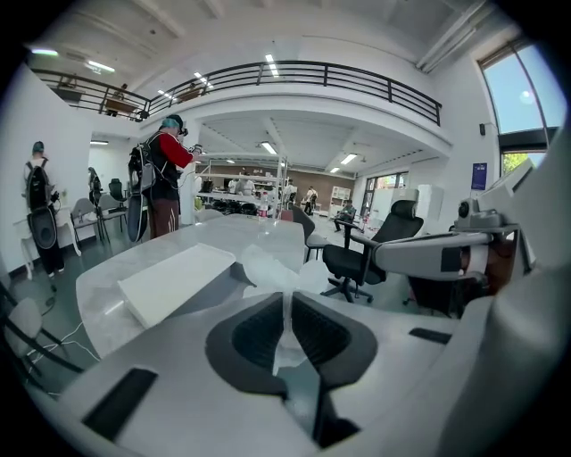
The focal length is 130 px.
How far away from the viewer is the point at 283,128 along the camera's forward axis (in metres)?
2.936

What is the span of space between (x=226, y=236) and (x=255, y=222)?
351 mm

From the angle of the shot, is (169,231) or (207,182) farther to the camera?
(207,182)

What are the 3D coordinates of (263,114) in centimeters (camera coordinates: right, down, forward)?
(-39.3, -205.6, 200.5)

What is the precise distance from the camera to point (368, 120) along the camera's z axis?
64.81 inches

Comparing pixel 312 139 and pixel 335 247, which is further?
pixel 312 139

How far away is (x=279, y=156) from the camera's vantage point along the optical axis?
2.116m

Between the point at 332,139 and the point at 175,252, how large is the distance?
4.050 metres

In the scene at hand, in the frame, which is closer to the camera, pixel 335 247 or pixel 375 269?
pixel 375 269

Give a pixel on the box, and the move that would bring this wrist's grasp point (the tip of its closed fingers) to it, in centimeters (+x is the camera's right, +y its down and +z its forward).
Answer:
(174, 280), offset (-23.2, 5.3, 10.7)

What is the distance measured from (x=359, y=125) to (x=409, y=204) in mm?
1861

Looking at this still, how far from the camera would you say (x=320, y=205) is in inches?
202.67

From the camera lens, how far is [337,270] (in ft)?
3.358

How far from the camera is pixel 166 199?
3.321 feet

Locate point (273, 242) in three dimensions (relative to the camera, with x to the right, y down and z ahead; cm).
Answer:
(-6.0, 7.2, 67.4)

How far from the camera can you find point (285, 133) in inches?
126.79

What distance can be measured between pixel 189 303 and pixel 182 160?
1.297 m

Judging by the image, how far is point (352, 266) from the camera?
1008 mm
